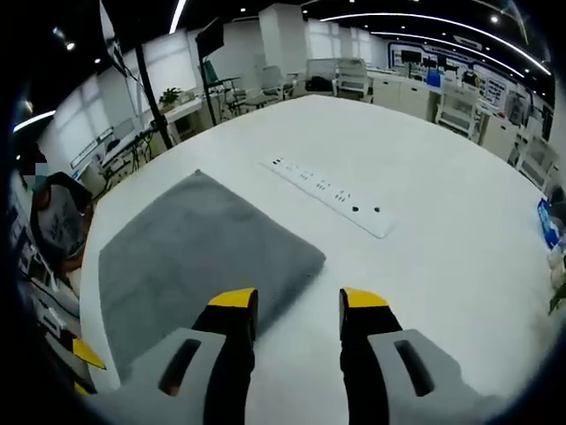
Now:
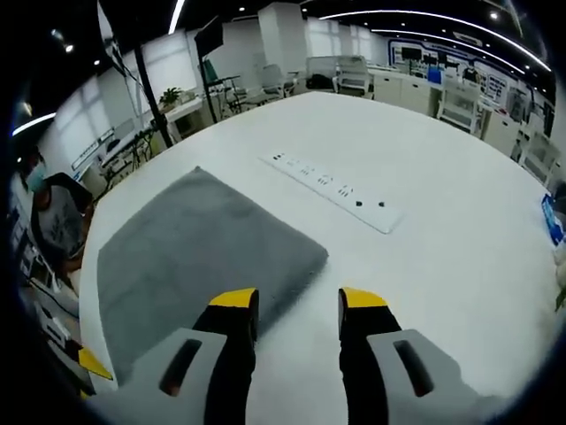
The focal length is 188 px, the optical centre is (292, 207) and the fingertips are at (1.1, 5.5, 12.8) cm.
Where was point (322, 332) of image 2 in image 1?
[320, 333]
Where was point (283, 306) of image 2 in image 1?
[282, 307]
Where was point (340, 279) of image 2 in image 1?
[338, 281]
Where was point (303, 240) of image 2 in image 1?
[302, 244]
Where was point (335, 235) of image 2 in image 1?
[333, 239]
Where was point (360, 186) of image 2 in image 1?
[357, 189]
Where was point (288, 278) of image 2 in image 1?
[287, 280]
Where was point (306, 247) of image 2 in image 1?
[305, 251]
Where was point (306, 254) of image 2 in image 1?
[305, 258]
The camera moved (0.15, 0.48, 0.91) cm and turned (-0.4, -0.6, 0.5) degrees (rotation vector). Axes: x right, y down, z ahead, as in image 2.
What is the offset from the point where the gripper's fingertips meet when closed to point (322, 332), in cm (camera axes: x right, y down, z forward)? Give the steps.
Same point in image 1: (320, 333)
Lens distortion: too large to triangulate
Depth by eye: about 15.0 cm
Right of the camera: about 2.9 cm
Down from the camera: about 12.0 cm
From the fingertips = (right, down, depth) - fingertips = (2.9, 12.0, 15.0) - (1.1, 5.5, 12.8) = (1.8, 6.5, 2.2) cm
Between the fingers? no
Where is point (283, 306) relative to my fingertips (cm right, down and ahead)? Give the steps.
Same point in image 1: (282, 307)
Lens distortion: small
With the camera's turn undone = (282, 307) rotated by (0.4, 0.6, -0.5) degrees = (285, 305)
Parallax in x = 285 - 283 = 2 px, too small to triangulate
Depth by eye: about 17.5 cm
Right of the camera: about -0.9 cm
Down from the camera: about 10.2 cm
From the fingertips = (right, down, depth) - fingertips = (-0.9, 10.2, 17.5) - (1.1, 5.5, 12.8) = (-2.0, 4.7, 4.7) cm
Between the fingers? no
